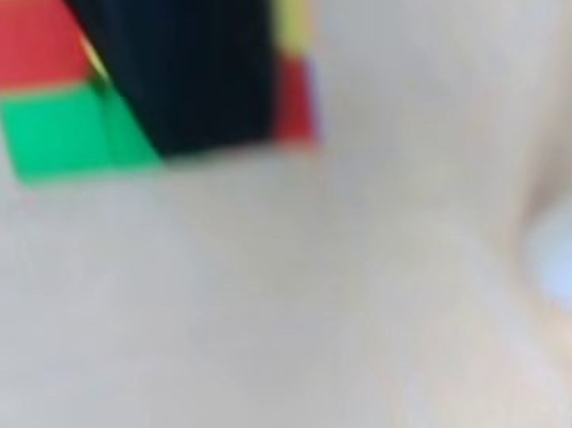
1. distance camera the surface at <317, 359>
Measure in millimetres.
430 mm
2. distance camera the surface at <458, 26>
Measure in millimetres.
460 mm
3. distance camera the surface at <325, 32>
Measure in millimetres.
456 mm
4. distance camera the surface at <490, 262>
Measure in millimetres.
455 mm
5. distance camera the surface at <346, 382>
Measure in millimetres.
429 mm
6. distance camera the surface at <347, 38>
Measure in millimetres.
457 mm
